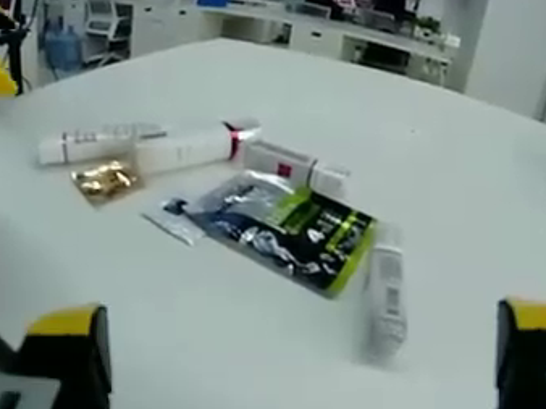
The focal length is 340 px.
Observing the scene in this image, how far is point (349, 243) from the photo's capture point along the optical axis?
0.297 meters

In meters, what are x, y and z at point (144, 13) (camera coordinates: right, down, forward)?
(-1.170, -1.614, 2.482)

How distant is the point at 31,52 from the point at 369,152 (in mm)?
2032

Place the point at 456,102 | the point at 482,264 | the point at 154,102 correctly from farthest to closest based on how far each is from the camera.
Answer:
the point at 456,102, the point at 154,102, the point at 482,264

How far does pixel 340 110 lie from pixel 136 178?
0.410m

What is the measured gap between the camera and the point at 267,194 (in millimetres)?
343

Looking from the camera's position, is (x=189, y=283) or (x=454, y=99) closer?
(x=189, y=283)

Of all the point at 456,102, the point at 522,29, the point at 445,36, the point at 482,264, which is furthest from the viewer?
the point at 445,36

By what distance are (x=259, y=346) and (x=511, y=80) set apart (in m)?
2.808

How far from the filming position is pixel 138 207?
30.6 cm

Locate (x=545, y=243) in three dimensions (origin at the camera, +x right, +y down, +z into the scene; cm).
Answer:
(33.4, 6.3, 32.3)

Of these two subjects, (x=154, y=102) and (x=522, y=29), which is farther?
(x=522, y=29)

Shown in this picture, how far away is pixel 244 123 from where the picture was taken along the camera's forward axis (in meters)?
0.412

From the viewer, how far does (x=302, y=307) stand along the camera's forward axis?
240mm

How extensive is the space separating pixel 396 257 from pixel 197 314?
0.153 metres

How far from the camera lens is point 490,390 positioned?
0.177 metres

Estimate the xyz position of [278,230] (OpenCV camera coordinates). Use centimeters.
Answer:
(0.5, 2.3, 30.1)

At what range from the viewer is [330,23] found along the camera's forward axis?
256.1 centimetres

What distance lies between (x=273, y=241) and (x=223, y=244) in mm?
42

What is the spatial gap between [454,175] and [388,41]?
7.158ft

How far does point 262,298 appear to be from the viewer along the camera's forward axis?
0.243 m

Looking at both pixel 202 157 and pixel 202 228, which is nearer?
pixel 202 228

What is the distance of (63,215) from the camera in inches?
10.88
